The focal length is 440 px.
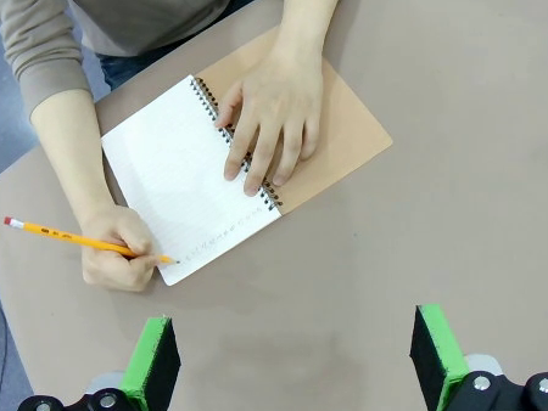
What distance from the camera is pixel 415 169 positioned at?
435mm

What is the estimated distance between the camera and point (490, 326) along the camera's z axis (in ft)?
1.252

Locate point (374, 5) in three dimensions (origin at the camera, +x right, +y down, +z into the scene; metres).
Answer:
(0.126, -0.245, 0.495)

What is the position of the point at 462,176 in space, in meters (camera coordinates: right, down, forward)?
(0.193, -0.027, 0.423)

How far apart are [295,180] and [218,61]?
0.184 m

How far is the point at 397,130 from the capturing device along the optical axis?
0.450m

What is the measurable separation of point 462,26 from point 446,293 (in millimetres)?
311

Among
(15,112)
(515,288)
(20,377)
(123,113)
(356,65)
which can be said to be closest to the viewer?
(515,288)

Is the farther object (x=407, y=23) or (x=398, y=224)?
(x=407, y=23)

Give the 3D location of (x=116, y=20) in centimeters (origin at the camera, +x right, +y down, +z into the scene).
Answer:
(-23.7, -27.9, 59.4)

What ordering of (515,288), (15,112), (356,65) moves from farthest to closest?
(15,112)
(356,65)
(515,288)

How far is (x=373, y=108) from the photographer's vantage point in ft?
1.515

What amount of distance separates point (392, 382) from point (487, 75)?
34.2 cm

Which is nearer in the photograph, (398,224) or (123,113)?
(398,224)

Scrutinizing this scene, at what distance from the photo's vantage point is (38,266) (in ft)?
1.627

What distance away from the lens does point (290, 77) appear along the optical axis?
0.440 m

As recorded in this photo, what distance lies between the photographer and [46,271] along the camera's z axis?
1.613ft

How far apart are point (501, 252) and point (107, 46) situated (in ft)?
2.183

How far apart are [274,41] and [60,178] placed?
0.994 feet

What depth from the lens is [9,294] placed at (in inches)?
19.54

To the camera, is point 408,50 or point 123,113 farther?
point 123,113

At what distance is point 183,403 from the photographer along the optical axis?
42.1 cm

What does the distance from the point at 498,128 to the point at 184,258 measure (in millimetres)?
364
